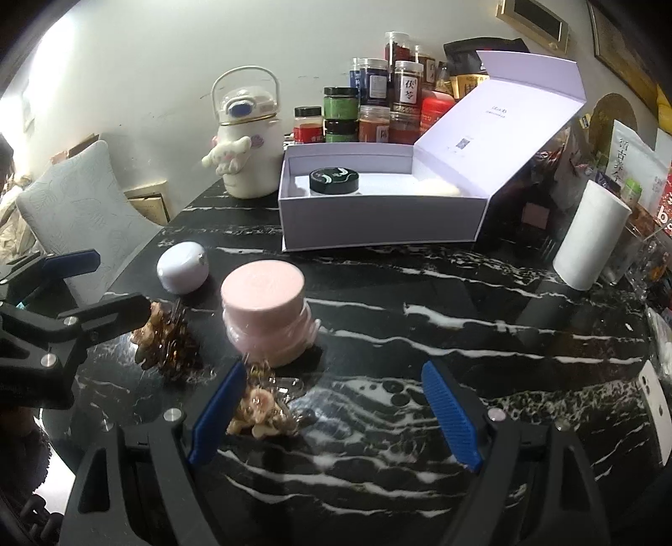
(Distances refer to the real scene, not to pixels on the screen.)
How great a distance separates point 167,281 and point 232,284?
9.9 cm

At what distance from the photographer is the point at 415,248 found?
0.262 meters

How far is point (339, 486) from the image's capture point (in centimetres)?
11.3

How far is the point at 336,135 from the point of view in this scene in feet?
1.549

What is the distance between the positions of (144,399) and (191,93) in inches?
32.78

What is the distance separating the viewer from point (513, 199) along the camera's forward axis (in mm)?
330

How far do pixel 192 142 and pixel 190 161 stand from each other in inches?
2.70

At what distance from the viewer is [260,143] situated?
28.1 centimetres

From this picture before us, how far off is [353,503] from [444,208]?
0.263m

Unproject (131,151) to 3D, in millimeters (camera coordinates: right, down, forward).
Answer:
(-782, -537, 657)

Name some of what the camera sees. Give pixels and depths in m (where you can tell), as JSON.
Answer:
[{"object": "cushioned chair", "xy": [80, 219]}, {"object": "white cup", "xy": [588, 235]}, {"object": "white round jar", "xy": [183, 271], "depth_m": 0.194}, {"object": "black-lidded jar", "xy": [335, 181], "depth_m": 0.305}, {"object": "open lilac gift box", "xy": [378, 223], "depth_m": 0.246}, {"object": "cream cartoon-dog water bottle", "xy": [246, 139]}]

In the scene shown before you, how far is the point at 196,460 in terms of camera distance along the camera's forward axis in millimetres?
57

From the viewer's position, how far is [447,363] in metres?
0.167

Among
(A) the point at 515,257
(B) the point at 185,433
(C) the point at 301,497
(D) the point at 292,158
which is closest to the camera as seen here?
(B) the point at 185,433

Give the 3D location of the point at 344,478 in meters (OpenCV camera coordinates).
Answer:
(0.006, 0.104, 0.116)

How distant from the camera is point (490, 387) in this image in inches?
5.90

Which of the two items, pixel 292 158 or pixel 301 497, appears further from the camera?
pixel 292 158

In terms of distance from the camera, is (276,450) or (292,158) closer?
(276,450)
